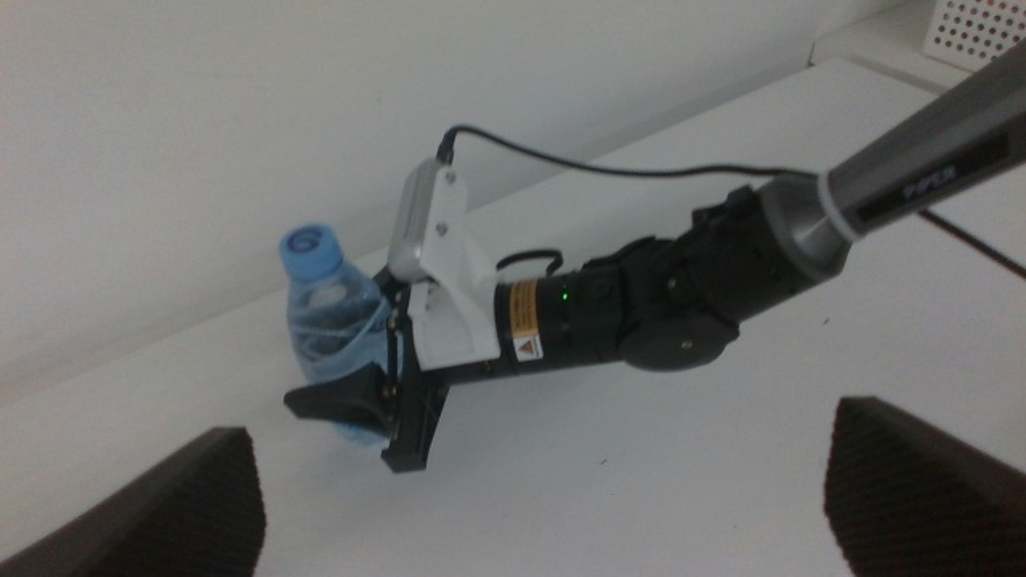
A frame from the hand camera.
farther of the bottle and the white perforated basket - the white perforated basket
the bottle grip opening - 2.1 in
the bottle max extent - 3.5 in
Euclidean the white perforated basket near (978, 26)–the bottle near (340, 310) - 35.1 in
